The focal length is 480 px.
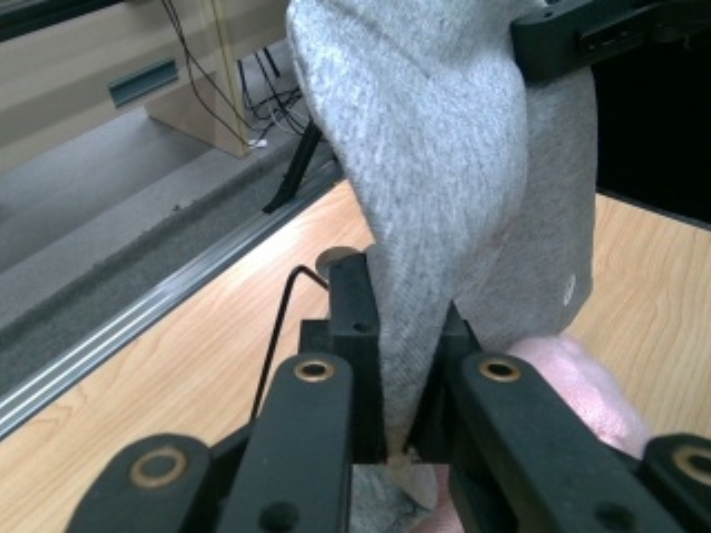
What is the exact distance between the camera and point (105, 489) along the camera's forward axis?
0.05 meters

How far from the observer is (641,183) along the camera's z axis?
1316 millimetres

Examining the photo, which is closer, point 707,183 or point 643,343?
point 643,343

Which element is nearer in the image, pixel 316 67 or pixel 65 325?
pixel 316 67

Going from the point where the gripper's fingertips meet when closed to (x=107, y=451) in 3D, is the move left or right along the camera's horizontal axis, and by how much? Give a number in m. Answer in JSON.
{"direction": "left", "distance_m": 0.183}

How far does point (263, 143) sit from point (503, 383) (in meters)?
1.77

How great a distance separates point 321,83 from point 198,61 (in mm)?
1511

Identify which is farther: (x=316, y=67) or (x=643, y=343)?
(x=643, y=343)

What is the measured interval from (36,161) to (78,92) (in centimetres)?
72.1

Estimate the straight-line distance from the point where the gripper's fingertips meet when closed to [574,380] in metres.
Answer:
0.07

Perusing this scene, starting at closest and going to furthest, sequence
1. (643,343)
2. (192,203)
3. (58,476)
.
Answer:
(58,476), (643,343), (192,203)

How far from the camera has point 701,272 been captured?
451mm

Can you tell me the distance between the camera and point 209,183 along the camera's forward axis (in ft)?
5.18

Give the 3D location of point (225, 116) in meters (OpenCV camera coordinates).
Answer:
(-0.441, -0.507, 1.605)

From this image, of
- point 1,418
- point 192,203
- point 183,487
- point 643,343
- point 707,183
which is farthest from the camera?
point 192,203

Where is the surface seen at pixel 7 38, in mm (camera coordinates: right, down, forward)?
(-551, -361, 728)

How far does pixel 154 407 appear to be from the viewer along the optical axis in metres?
0.36

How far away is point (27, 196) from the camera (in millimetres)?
1543

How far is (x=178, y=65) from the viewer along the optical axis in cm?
135.7

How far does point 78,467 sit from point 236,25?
144.3 centimetres

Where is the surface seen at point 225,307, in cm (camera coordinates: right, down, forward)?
(-11.9, 3.7, 43.3)

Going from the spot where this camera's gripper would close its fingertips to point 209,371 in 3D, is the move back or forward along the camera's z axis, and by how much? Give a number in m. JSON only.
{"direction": "forward", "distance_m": 0.271}

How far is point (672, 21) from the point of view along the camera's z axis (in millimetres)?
164

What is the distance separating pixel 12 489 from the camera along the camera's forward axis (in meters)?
0.32

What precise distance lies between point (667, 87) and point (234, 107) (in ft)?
3.96

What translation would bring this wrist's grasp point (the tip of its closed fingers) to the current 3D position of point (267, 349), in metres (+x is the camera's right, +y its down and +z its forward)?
(-0.074, 0.059, 0.267)

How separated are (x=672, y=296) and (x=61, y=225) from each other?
5.121 feet
